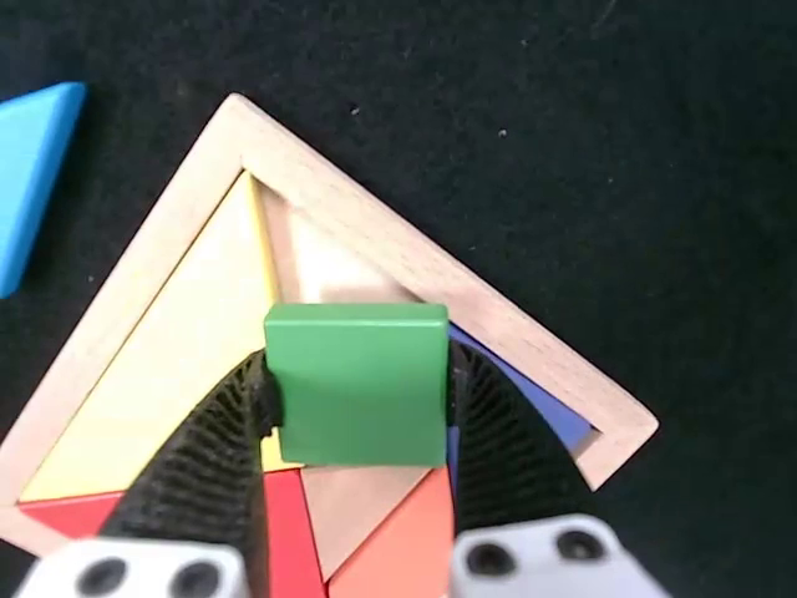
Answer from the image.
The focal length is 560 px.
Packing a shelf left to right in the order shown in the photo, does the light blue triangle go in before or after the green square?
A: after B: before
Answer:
B
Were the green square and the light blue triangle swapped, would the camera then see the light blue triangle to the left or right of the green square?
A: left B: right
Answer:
B
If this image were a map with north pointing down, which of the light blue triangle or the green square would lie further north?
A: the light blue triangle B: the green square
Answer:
B
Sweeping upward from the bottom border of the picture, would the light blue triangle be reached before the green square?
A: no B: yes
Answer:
A
